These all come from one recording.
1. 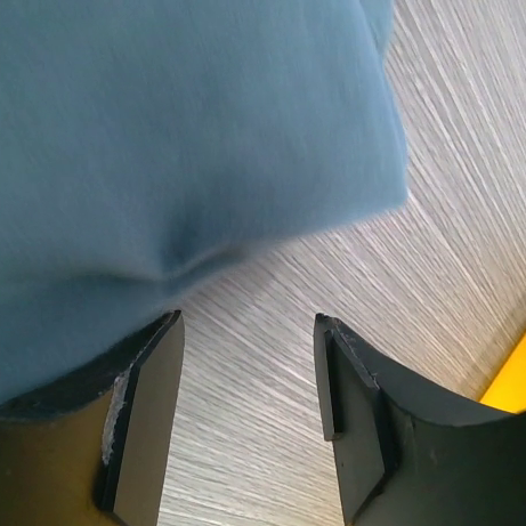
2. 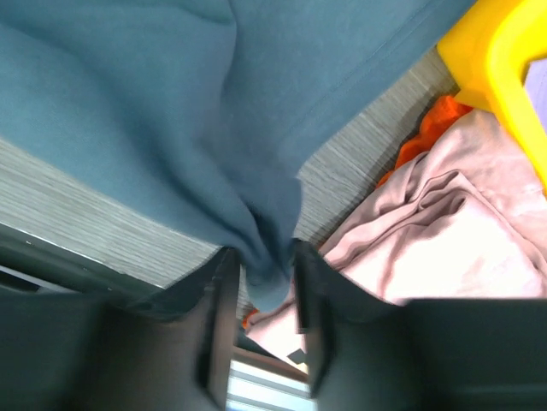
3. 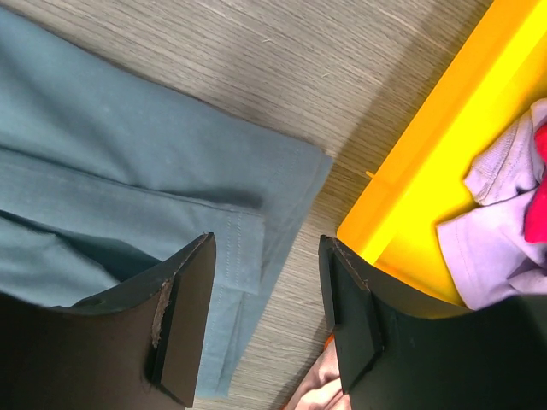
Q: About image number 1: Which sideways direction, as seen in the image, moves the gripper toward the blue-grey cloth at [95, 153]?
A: Left.
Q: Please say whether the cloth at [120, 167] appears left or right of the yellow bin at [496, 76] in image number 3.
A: Left.
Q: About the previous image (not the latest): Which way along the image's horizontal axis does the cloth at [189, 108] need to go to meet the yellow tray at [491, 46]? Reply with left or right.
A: Right.
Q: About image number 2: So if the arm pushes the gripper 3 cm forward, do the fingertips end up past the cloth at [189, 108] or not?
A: No.
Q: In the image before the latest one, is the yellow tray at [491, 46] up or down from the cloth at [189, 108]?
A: Up.
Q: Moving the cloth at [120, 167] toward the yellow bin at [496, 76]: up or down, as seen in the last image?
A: Up.
